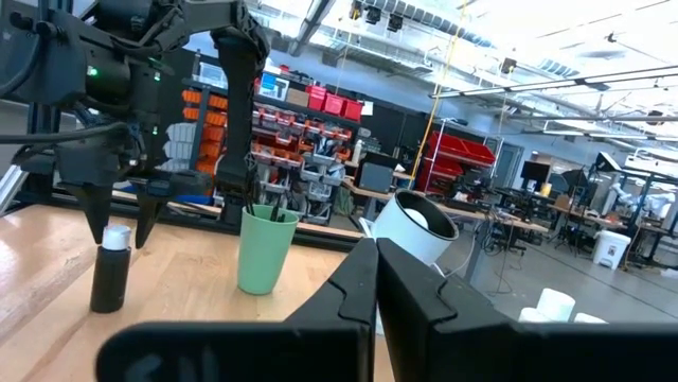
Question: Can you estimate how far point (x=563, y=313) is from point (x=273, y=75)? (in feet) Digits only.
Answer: 7.1

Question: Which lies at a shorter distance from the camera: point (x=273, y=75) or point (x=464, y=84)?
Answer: point (x=273, y=75)

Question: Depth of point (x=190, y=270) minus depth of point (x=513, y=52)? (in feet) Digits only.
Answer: -13.3

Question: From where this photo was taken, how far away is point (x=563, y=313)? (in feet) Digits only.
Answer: 1.0

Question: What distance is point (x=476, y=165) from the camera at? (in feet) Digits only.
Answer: 13.6

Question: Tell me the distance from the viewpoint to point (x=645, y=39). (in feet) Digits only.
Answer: 12.7

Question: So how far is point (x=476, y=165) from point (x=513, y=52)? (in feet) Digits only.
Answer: 5.7

